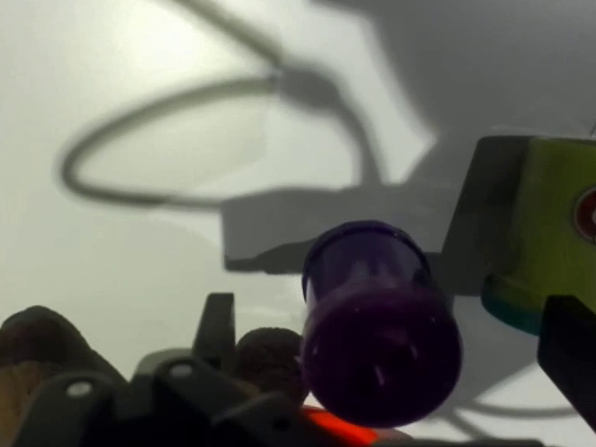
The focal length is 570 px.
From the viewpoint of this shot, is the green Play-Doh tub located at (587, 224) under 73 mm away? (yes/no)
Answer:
no
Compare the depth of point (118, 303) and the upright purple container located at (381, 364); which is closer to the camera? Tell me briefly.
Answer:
Going with the upright purple container located at (381, 364).
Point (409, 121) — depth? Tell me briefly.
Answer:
Its depth is about 195 mm.
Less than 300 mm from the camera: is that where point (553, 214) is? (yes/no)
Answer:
yes
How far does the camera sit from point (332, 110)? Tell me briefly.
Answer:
Maybe 194 mm.
